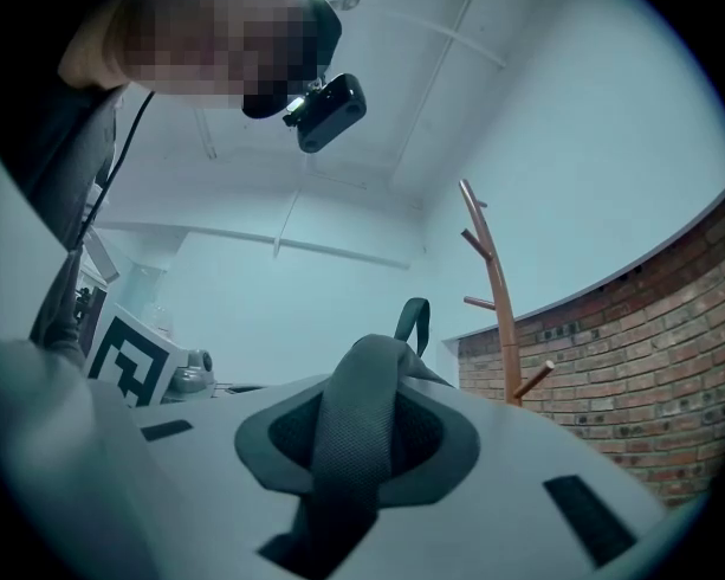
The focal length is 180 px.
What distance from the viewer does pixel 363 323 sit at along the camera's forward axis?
54.32 inches

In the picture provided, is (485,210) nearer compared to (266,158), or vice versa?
(485,210)

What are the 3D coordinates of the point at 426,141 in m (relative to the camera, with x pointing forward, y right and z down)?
(1.399, 0.624, -1.449)

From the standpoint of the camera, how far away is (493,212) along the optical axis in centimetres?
95.7

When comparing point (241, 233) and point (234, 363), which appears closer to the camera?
point (234, 363)

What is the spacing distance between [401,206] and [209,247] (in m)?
2.032

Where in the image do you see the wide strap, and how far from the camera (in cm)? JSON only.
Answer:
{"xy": [343, 406], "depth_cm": 7.4}

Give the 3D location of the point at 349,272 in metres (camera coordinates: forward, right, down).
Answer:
(1.514, -0.111, -0.147)

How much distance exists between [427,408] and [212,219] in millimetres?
2116

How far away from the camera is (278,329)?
1.209m

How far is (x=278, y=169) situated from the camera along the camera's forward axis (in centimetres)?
178.7

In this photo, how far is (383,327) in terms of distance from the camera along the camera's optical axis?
140.8 cm

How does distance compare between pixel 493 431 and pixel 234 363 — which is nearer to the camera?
pixel 493 431

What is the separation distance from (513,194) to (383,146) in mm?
1427

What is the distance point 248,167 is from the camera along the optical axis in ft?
5.616

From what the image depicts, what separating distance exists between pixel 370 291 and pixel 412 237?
0.801 m

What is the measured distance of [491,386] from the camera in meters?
0.909

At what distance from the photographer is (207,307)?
1121mm
